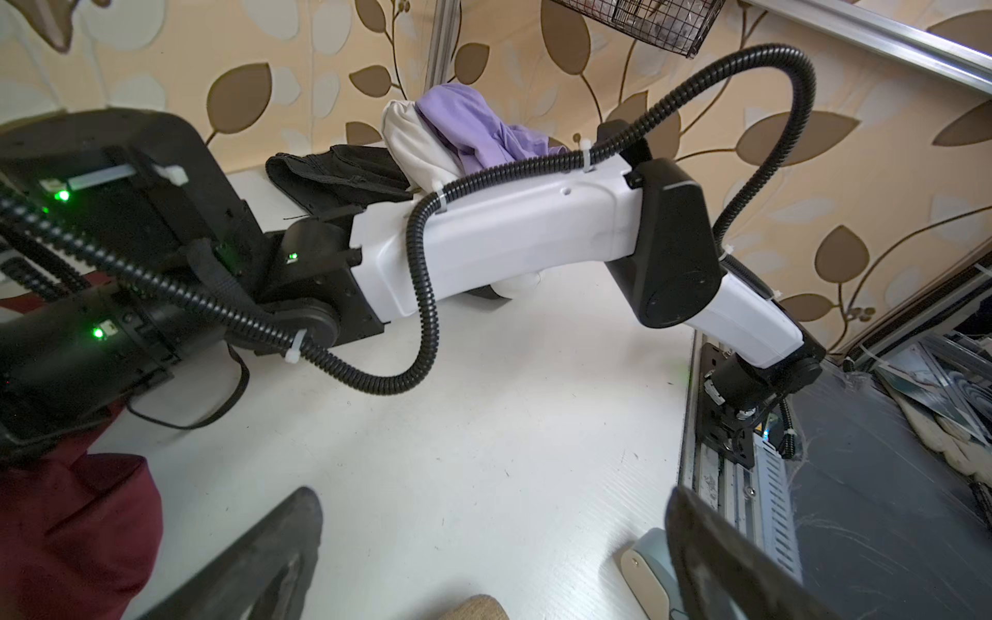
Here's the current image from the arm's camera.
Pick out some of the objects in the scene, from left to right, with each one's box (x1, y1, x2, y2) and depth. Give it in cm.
1. white cloth: [381, 100, 464, 193]; 42.2 cm
2. purple cloth: [415, 84, 567, 174]; 41.4 cm

